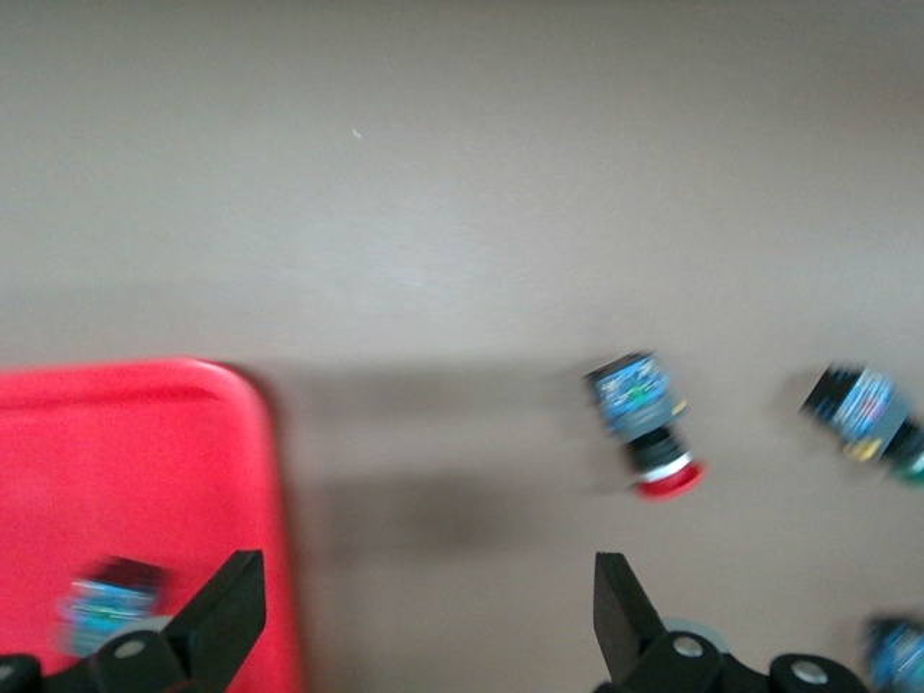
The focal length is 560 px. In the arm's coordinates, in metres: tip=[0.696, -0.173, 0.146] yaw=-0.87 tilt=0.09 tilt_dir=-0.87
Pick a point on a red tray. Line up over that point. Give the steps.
Red tray: at (133, 461)
Where the gripper would land: (422, 435)
Error right in the image: about -0.161 m
Error up in the image: about -0.008 m
Image right, in the arm's axes = (cos(yaw), sin(yaw)) = (cos(-0.87), sin(-0.87)) = (0.645, -0.764)
Image up, in the arm's axes = (-sin(yaw), cos(yaw)) = (0.764, 0.645)
Move = error right * image right + error up * image up = -0.161 * (0.645, -0.764) + (-0.008) * (0.764, 0.645) = (-0.110, 0.118) m
Target = tip + move = (0.696, -0.173) + (-0.110, 0.118) = (0.586, -0.055) m
Length of the move = sqrt((-0.110)^2 + 0.118^2) = 0.161 m
Lined up before moving (within 0.02 m)? 0.161 >= 0.02, so no
